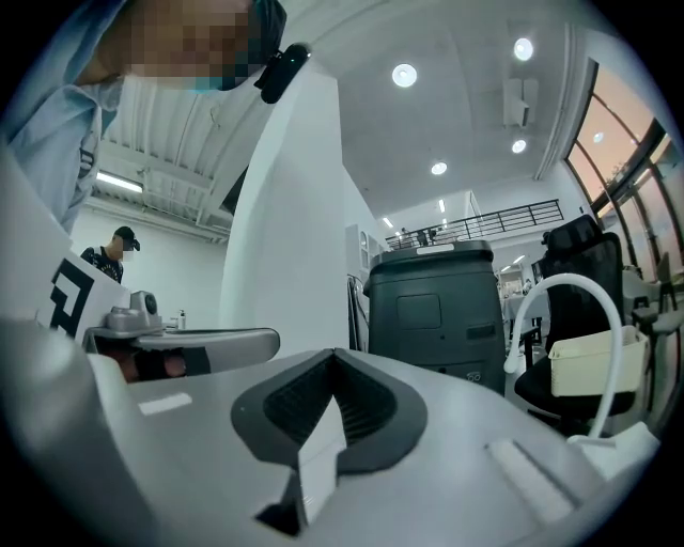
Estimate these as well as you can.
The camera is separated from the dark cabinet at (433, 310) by 50.9 cm.
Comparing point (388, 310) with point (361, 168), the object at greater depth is point (361, 168).
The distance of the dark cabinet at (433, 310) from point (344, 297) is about 34.1 cm.
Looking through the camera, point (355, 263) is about 200.5 cm away.
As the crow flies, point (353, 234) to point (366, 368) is 213.5 cm.
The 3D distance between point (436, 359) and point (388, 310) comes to 24.5 cm.
